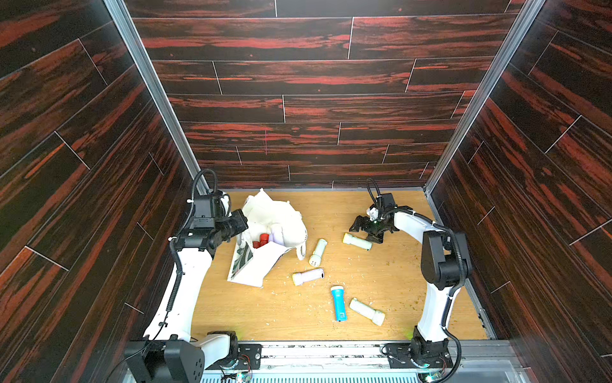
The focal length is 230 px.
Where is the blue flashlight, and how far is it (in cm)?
(338, 295), 84.8 cm
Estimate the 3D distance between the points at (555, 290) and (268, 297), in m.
0.850
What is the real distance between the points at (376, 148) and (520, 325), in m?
0.793
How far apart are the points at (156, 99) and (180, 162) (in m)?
0.272
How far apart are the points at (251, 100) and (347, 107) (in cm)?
36.7
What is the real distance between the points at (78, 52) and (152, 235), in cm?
55.2
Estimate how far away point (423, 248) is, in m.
0.579
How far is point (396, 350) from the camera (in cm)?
75.4
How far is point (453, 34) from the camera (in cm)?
72.6
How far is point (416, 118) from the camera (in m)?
0.938
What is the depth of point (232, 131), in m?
0.974
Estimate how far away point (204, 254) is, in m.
0.500
